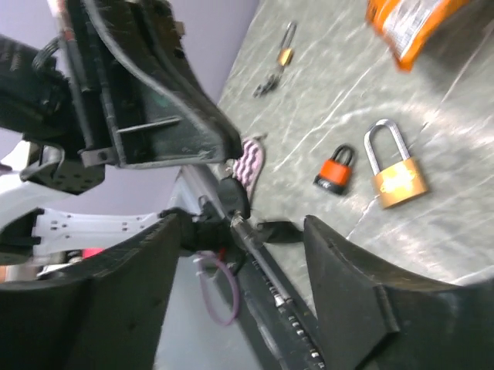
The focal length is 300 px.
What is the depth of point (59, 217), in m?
0.472
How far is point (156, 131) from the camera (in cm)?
17.8
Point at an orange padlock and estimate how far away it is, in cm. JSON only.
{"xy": [333, 176], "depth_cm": 43.0}
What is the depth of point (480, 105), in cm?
31.7
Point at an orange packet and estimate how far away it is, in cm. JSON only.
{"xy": [405, 22], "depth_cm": 32.3}
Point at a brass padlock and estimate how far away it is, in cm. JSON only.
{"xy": [400, 183], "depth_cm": 35.8}
